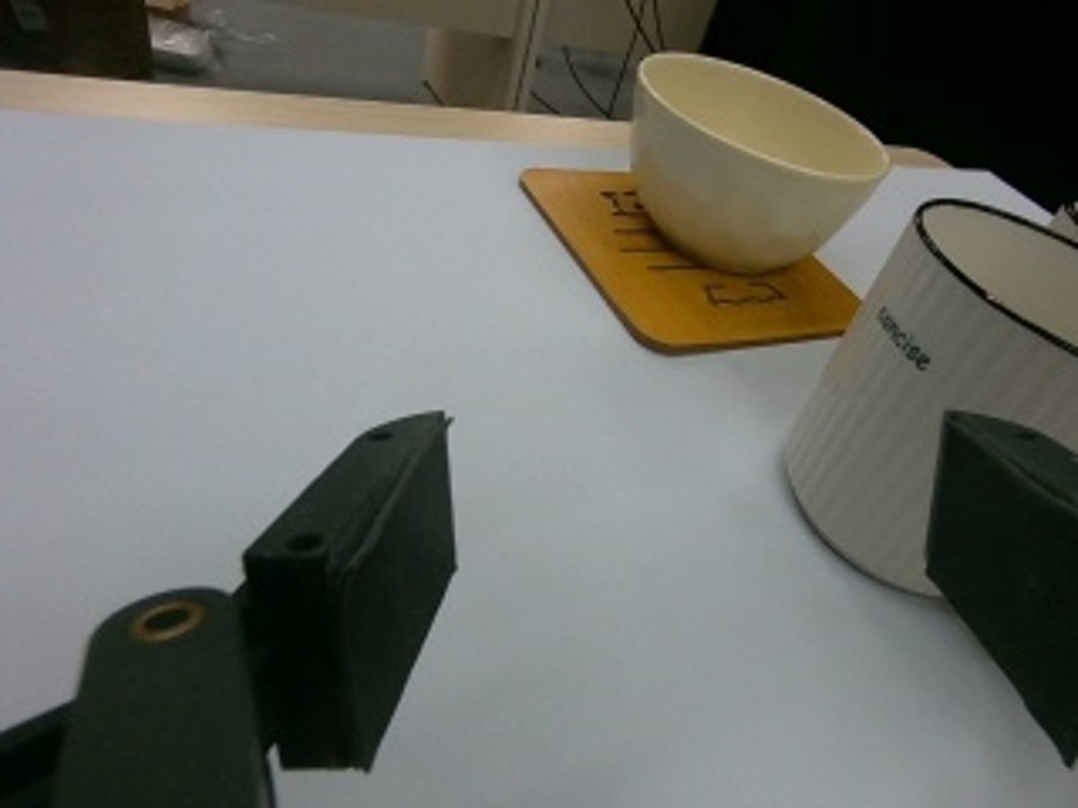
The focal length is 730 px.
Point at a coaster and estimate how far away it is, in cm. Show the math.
Pixel: (688, 311)
Edges: (547, 218), (810, 338)
Apparent size = sqrt((810 - 547)^2 + (338 - 218)^2) = 289 px
Real size: about 12.9 cm
Depth = focal length * real size / apparent size = 730 * 12.9 / 289 = 32.6 cm
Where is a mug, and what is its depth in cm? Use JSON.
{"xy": [1008, 328], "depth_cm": 17.0}
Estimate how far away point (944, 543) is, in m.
0.096
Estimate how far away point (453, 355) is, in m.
0.246
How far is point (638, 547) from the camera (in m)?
0.209
